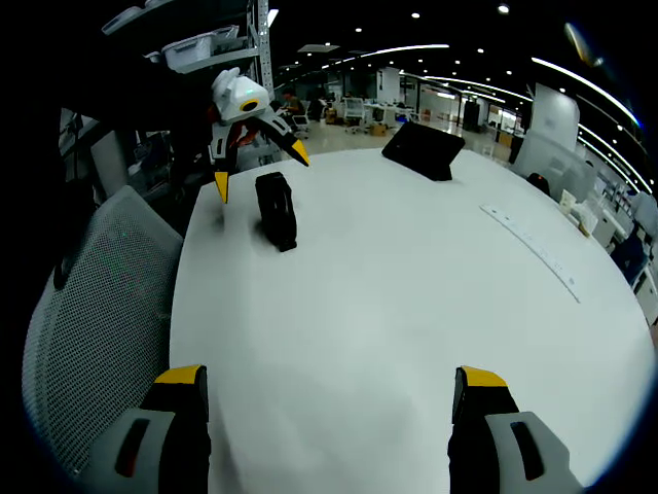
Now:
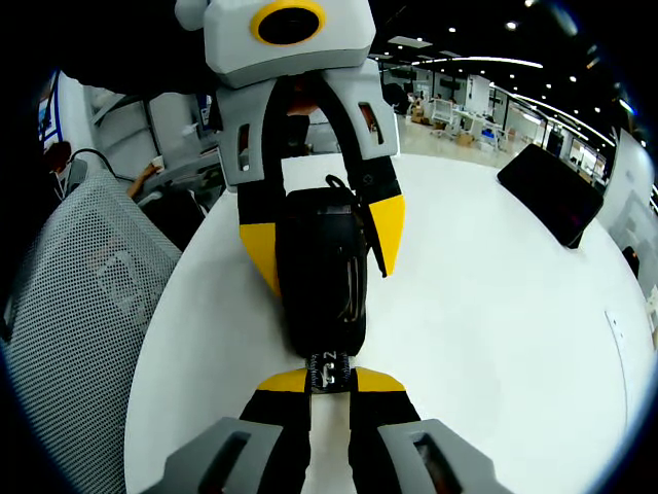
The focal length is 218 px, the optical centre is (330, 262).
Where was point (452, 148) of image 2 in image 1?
[368, 140]
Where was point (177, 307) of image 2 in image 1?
[195, 258]
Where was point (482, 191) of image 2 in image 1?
[370, 166]
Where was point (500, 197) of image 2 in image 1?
[384, 166]
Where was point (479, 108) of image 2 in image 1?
[390, 97]
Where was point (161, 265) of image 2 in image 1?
[173, 245]
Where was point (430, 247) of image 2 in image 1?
[329, 197]
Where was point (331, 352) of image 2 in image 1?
[286, 235]
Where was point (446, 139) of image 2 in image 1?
[361, 133]
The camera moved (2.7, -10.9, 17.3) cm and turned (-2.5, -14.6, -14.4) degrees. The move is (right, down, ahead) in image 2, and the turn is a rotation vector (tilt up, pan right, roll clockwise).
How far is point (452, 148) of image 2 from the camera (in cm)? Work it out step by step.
Same point in image 1: (368, 140)
Lens distortion: too large to triangulate
Depth ≈ 269.1 cm
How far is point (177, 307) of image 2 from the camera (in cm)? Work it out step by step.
Same point in image 1: (195, 258)
Lens distortion: too large to triangulate
Depth ≈ 17.4 cm
